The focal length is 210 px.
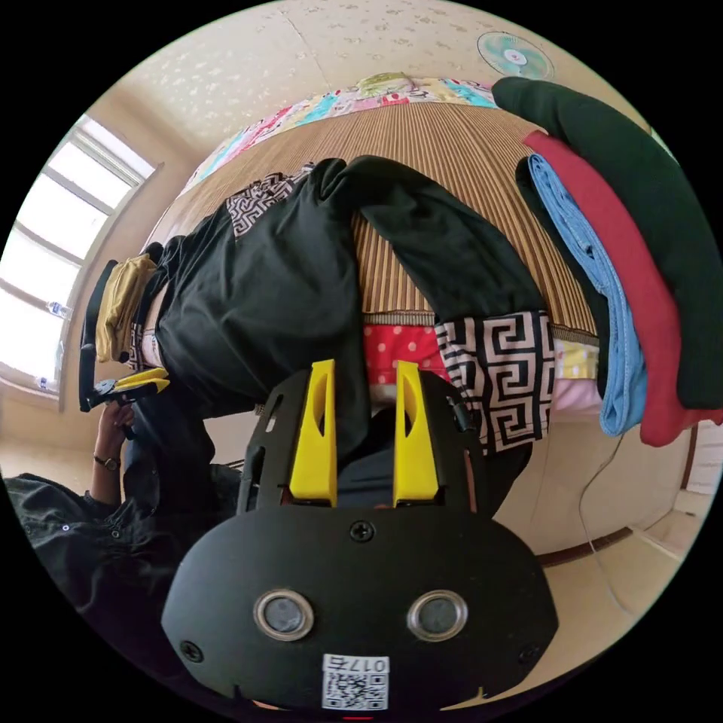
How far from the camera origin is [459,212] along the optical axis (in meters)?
0.201

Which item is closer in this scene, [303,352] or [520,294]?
[520,294]

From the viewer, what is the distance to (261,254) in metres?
0.273

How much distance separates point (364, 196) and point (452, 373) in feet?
0.839

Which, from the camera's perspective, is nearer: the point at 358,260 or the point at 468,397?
the point at 468,397

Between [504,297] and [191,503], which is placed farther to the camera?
[191,503]

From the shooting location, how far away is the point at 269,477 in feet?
0.200

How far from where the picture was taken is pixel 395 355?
0.209 m

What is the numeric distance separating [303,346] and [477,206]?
29.5 cm

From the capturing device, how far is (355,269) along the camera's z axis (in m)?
0.221

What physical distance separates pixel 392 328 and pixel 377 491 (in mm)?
162

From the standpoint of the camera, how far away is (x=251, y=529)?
42mm

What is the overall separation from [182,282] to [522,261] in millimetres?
551

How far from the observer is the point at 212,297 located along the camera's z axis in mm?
281

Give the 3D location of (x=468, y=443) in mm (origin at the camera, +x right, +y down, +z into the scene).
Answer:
(41, 29, 73)

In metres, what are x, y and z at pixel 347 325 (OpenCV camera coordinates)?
(-0.014, -0.044, 0.214)

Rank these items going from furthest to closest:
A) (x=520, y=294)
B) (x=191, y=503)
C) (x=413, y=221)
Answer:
(x=191, y=503) > (x=413, y=221) > (x=520, y=294)

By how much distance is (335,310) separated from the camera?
0.219m

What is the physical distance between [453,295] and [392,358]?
0.086 m

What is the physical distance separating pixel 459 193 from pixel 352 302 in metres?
0.235

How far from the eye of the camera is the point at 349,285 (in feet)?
0.711

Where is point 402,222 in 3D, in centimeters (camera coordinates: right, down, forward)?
(4.7, -16.9, 20.9)

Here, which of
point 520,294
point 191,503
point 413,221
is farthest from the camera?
point 191,503
